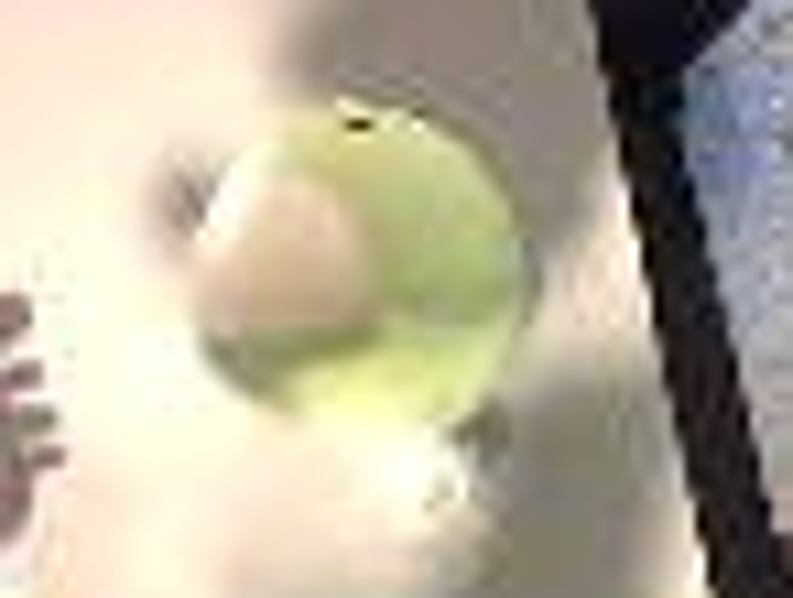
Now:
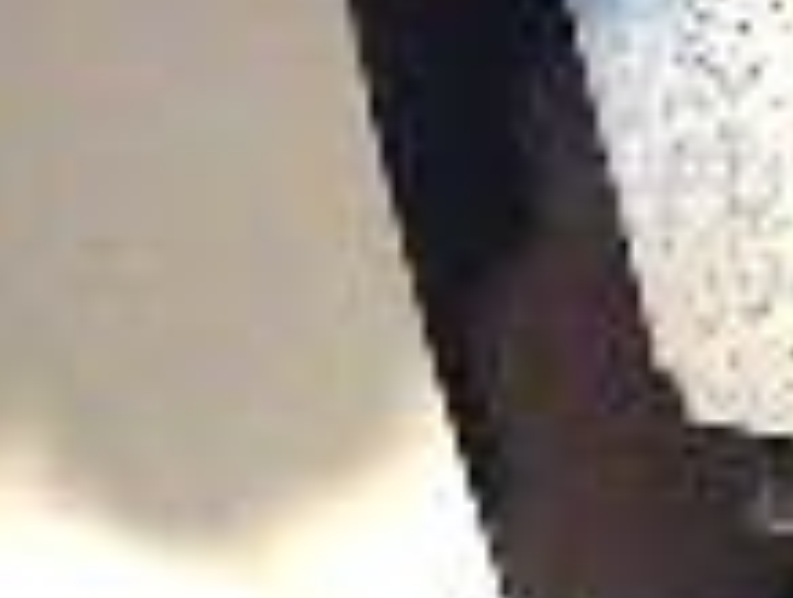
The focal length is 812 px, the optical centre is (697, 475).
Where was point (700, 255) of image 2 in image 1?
out of view
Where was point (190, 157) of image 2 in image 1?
[545, 366]
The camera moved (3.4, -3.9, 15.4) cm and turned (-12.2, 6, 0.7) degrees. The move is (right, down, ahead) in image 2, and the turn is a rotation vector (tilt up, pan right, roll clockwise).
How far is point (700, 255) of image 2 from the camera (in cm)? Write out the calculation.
In image 1: out of view, so can't triangulate
Depth by eye: about 91.4 cm
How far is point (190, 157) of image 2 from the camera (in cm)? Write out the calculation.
In image 1: (545, 366)
Lens distortion: too large to triangulate
Depth by eye: about 20.2 cm
